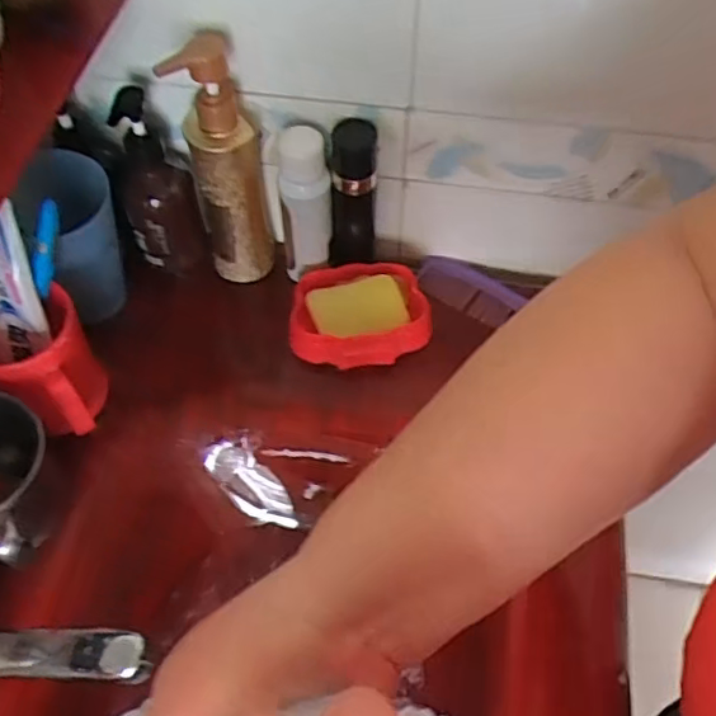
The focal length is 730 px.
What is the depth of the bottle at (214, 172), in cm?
58.8
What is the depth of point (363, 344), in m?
0.613
